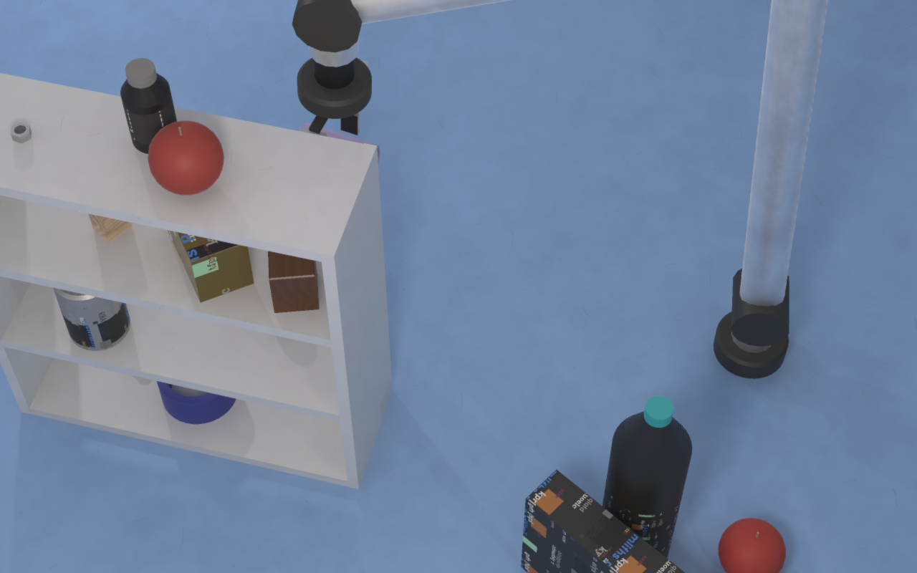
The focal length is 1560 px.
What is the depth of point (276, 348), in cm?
186.9
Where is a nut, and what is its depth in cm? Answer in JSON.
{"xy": [20, 129], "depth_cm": 166.2}
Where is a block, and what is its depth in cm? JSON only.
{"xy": [292, 283], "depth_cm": 167.0}
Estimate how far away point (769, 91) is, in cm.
166.0
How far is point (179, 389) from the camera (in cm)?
201.6
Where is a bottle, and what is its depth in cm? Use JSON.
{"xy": [648, 473], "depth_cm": 168.2}
